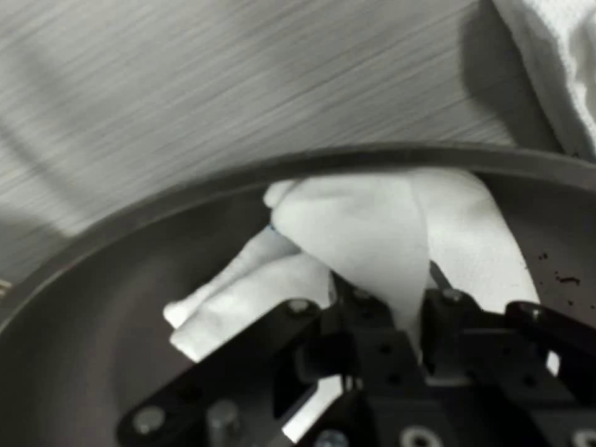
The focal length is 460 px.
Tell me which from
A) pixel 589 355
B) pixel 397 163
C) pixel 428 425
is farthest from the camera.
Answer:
pixel 397 163

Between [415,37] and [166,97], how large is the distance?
3.64 inches

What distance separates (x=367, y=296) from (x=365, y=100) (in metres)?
0.079

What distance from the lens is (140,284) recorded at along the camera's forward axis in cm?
19.9

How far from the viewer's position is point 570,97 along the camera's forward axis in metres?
0.156

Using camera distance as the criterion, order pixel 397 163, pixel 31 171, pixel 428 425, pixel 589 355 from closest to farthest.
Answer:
pixel 428 425
pixel 589 355
pixel 397 163
pixel 31 171

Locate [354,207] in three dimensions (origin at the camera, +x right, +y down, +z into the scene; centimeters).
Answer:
(1.9, -0.5, 15.0)

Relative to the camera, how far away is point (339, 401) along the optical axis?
0.305ft

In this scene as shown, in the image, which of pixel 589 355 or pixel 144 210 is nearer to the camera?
pixel 589 355

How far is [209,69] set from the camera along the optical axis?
0.165 metres

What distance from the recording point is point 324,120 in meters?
0.174

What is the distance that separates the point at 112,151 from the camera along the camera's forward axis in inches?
6.99

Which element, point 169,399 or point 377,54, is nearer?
point 169,399

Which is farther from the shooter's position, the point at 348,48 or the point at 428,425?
the point at 348,48

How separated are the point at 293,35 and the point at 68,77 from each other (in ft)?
0.271

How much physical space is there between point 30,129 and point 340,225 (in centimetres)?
12.3

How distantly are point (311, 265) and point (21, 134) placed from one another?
0.122 metres

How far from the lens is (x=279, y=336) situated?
0.352 ft

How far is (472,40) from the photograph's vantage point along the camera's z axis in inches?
6.40

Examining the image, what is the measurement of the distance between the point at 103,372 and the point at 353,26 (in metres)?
0.190

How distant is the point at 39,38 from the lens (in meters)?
0.158

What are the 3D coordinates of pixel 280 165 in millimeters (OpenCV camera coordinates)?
(-5, -18, 145)

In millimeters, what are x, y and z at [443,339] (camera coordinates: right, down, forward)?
(38, 30, 119)
